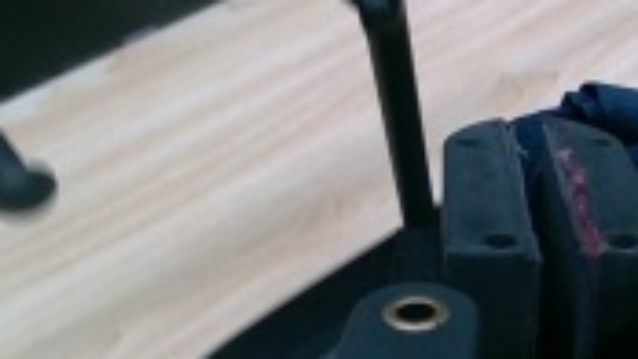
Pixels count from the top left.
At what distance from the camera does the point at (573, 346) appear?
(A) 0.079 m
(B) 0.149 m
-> A
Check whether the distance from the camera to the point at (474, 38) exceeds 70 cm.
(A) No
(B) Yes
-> A
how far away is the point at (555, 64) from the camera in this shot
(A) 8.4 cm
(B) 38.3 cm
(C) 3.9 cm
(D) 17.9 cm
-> B
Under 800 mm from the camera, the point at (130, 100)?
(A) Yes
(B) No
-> A
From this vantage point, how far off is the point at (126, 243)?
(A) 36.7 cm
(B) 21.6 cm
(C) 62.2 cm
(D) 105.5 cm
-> A
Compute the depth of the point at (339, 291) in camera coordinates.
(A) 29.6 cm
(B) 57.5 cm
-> A
